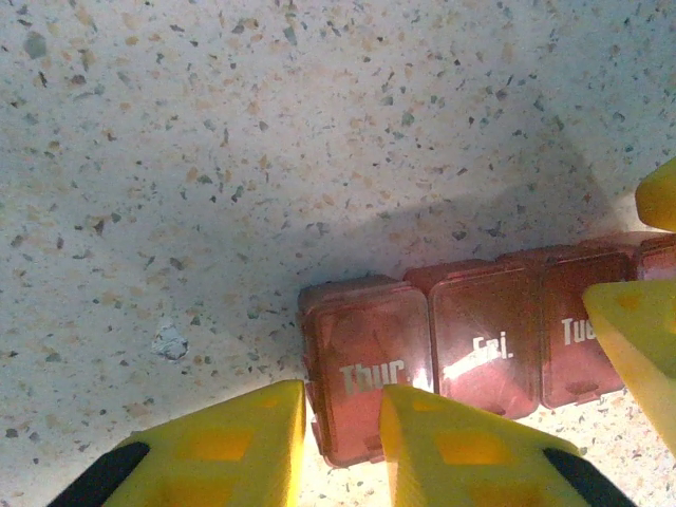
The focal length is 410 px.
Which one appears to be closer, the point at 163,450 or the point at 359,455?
the point at 163,450

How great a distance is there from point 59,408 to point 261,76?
9.3 centimetres

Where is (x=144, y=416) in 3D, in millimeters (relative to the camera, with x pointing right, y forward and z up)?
(-48, 102, -41)

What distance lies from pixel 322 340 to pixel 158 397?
0.154 ft

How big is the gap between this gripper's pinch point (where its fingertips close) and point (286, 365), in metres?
0.022

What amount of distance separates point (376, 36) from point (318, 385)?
0.282 ft

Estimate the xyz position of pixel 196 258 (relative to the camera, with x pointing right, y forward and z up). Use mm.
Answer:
(-34, 100, -1)

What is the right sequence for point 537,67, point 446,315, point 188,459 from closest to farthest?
point 188,459
point 446,315
point 537,67

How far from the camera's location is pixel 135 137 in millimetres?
93

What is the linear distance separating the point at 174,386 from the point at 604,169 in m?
0.139

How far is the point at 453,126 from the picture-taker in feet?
0.367

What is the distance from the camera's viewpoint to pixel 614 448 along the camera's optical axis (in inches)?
5.61

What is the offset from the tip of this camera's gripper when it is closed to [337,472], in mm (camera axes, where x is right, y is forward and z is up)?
(-1, 24, -28)

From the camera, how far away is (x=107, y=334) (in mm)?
97

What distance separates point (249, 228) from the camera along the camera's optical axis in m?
0.102

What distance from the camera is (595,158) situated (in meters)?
0.125

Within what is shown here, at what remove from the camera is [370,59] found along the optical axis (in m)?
0.104

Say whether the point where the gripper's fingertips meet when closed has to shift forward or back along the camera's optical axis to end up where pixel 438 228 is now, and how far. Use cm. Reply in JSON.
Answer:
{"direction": "forward", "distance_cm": 2.2}

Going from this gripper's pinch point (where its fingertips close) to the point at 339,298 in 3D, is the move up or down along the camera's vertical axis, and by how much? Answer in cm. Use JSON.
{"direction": "up", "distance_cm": 2.4}

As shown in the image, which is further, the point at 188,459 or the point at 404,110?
the point at 404,110

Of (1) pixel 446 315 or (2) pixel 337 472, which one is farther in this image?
(2) pixel 337 472

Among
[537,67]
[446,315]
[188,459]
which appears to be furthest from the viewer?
[537,67]

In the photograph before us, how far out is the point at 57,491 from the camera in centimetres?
9.9

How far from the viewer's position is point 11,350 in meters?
0.093

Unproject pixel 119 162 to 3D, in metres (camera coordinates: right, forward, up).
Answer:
(-0.050, 0.093, 0.021)

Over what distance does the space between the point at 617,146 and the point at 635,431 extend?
3.92 inches

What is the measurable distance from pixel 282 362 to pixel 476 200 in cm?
7.0
